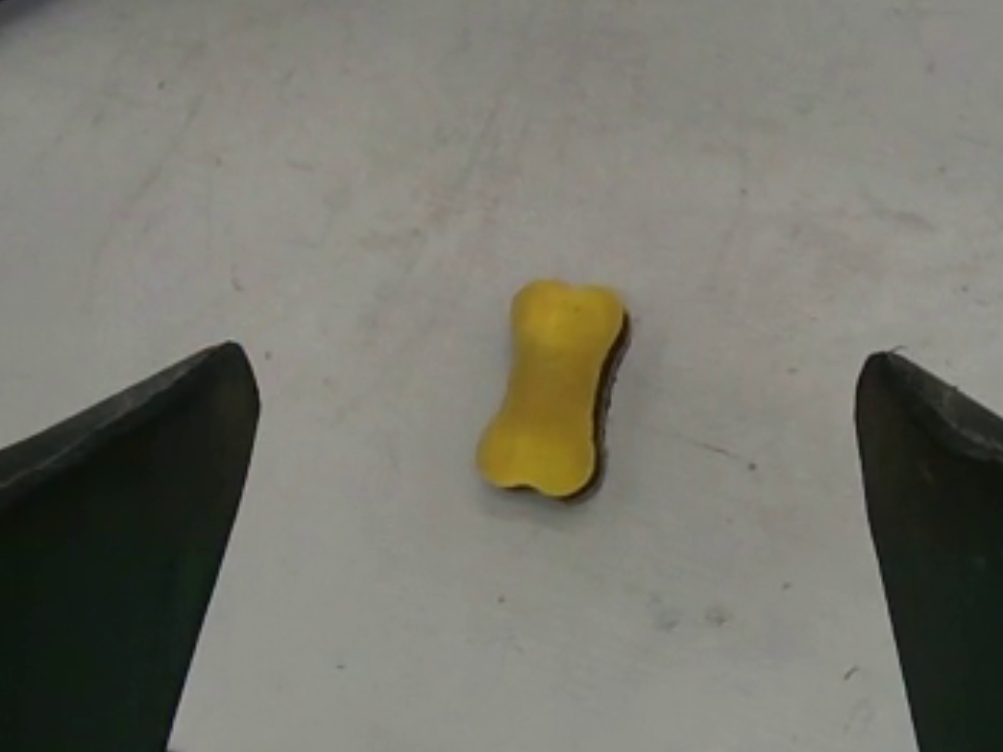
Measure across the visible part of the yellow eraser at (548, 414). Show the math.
Real size ~ 6.9 cm
Edge pixels: (535, 488), (573, 287)
Apparent size = sqrt((573 - 535)**2 + (488 - 287)**2) = 205 px
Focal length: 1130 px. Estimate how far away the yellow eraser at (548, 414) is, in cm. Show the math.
Depth = focal length * real size / apparent size = 1130 * 6.9 / 205 = 38.0 cm
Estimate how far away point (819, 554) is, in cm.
35.7
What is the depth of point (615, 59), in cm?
44.1
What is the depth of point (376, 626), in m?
0.378
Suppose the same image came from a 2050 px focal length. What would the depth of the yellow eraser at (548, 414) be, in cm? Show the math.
Depth = focal length * real size / apparent size = 2050 * 6.9 / 205 = 69.0 cm
